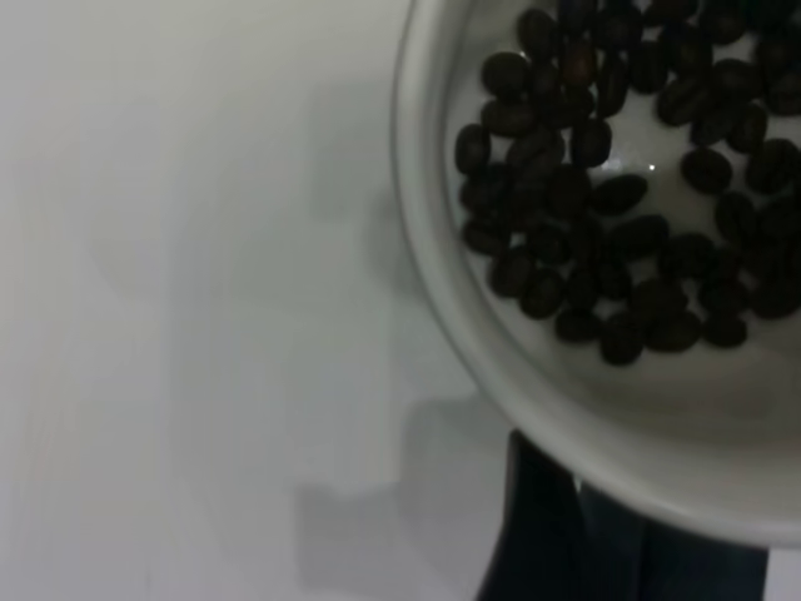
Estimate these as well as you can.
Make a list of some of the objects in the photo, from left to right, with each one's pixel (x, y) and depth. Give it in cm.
1. dark coffee bean: [473, 143], 17.3 cm
2. dark coffee bean: [501, 119], 17.2 cm
3. dark coffee bean: [505, 75], 17.0 cm
4. dark coffee bean: [512, 271], 17.3 cm
5. dark coffee bean: [538, 34], 16.9 cm
6. dark coffee bean: [543, 297], 17.4 cm
7. dark coffee bean: [570, 189], 17.2 cm
8. dark coffee bean: [572, 326], 17.4 cm
9. dark coffee bean: [591, 142], 17.1 cm
10. dark coffee bean: [617, 195], 17.1 cm
11. dark coffee bean: [643, 237], 17.2 cm
12. dark coffee bean: [647, 60], 16.7 cm
13. dark coffee bean: [680, 333], 17.0 cm
14. dark coffee bean: [706, 170], 16.9 cm
15. dark coffee bean: [724, 332], 17.0 cm
16. dark coffee bean: [736, 218], 16.9 cm
17. dark coffee bean: [749, 134], 16.7 cm
18. dark coffee bean: [775, 164], 16.6 cm

